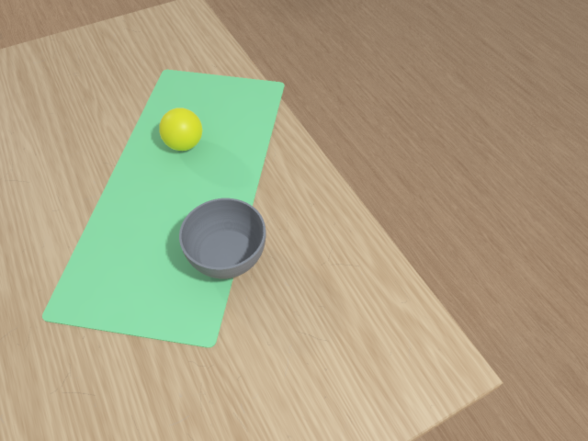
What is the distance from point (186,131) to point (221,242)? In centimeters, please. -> 18.7
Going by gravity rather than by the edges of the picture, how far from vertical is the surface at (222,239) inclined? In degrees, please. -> 90
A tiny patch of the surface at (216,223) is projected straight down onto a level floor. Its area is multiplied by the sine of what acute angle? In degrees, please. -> 30
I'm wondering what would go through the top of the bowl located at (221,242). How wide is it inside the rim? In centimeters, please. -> 10.6
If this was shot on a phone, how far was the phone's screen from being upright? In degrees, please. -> 55
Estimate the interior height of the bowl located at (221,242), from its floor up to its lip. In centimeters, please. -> 5.0
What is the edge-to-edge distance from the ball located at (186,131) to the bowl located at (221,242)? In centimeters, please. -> 14.0
